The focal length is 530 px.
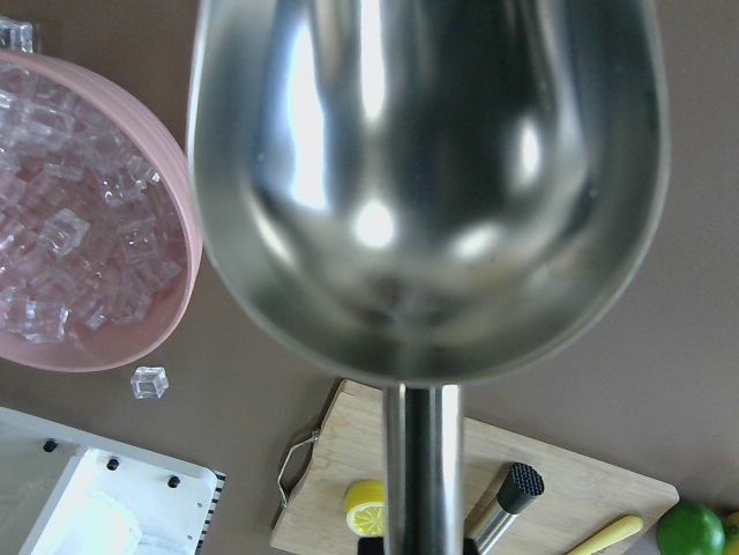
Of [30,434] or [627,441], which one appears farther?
[30,434]

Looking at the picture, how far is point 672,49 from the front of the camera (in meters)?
0.31

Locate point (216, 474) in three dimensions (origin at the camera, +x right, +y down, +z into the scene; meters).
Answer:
(-0.155, 0.200, 0.537)

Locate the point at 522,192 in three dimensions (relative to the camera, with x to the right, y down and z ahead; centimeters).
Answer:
(3.4, -1.9, 12.0)

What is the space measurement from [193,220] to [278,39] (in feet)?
0.63

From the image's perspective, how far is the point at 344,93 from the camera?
12.4 cm

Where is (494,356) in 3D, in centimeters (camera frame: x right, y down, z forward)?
(2.7, 1.7, 11.5)

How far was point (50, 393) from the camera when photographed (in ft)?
1.63

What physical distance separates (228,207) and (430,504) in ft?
0.25

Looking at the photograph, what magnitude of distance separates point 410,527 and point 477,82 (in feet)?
0.32

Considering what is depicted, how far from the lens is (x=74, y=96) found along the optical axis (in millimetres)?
293

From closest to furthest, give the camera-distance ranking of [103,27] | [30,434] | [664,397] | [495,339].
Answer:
[495,339] < [103,27] < [664,397] < [30,434]

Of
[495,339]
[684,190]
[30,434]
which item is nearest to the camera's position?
[495,339]

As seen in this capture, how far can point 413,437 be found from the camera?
0.11 metres

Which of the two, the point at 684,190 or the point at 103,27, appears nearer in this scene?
the point at 103,27

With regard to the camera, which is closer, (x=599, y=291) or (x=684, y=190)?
(x=599, y=291)

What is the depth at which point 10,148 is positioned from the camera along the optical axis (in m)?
0.30

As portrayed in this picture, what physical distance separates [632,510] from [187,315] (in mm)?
439

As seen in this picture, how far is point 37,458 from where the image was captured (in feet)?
1.70

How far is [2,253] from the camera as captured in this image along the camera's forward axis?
356 millimetres

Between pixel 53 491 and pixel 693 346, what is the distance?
55.4 cm

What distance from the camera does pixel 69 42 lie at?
1.102 feet

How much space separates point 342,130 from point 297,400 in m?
0.39
